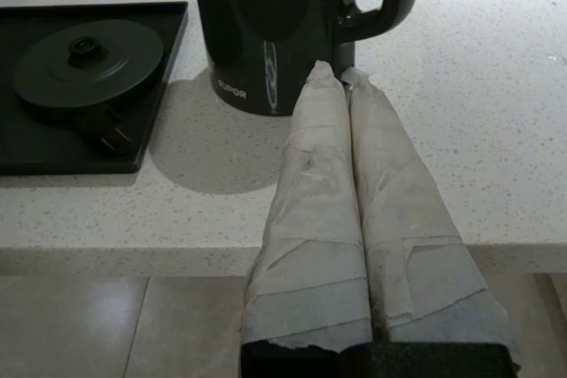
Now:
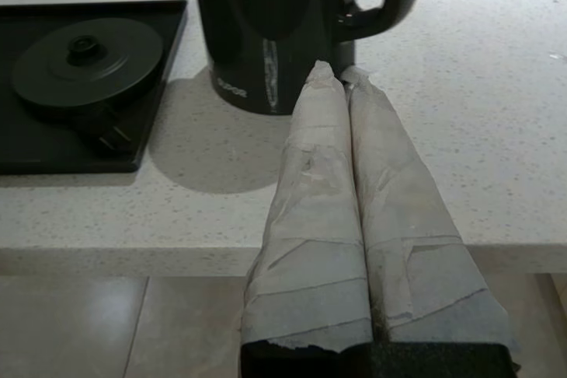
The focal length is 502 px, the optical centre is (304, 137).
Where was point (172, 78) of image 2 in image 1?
[173, 79]
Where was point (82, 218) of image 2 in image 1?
[83, 218]
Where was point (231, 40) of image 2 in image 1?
[231, 42]
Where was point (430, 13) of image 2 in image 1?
[429, 15]
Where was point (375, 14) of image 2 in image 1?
[374, 15]
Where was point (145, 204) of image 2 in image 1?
[146, 204]
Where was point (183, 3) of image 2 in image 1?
[184, 5]
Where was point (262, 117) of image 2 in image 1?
[262, 118]
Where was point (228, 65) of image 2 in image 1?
[228, 67]
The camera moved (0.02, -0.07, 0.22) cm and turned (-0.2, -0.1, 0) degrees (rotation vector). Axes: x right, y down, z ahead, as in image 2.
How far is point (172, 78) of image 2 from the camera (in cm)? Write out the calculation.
Match in image 1: (173, 79)
Lens distortion: small
Without the rotation = (173, 79) rotated by (0.2, 0.1, 0) degrees = (174, 77)
Disparity in x = 174 - 172 = 2 px, too small to triangulate
Depth by eye ≈ 46.4 cm
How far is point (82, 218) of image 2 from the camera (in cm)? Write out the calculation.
Match in image 1: (83, 218)
Lens distortion: small
Without the rotation = (83, 218) rotated by (0.2, 0.1, 0) degrees = (84, 216)
Disparity in x = 84 - 82 = 2 px, too small to triangulate
Depth by eye ≈ 36.1 cm
